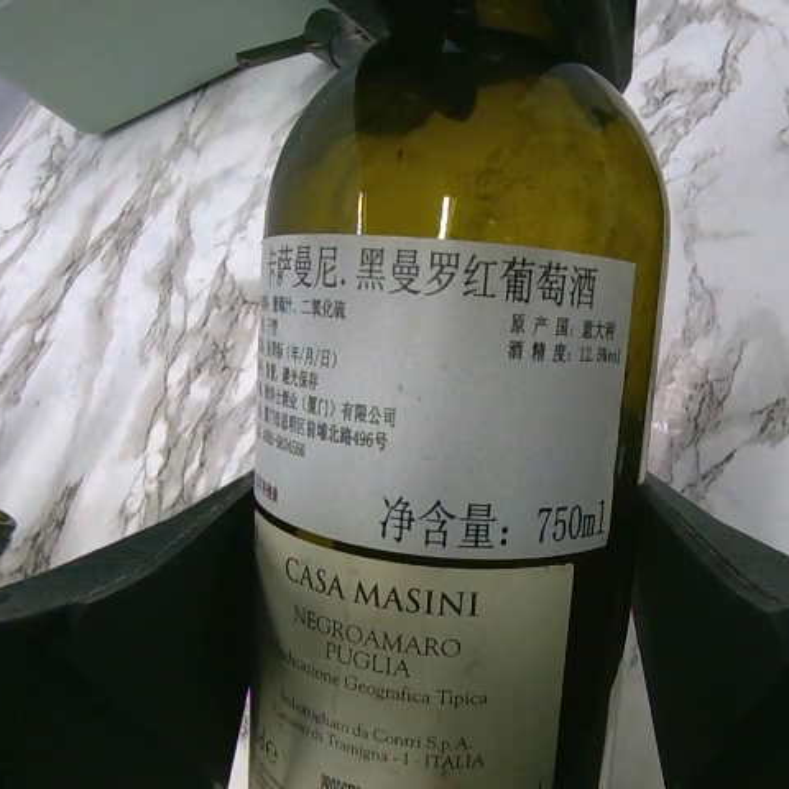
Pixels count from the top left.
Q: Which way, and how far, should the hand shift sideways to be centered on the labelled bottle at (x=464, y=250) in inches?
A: 0.2 inches right
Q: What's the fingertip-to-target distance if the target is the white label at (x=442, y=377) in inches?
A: about 2.5 inches
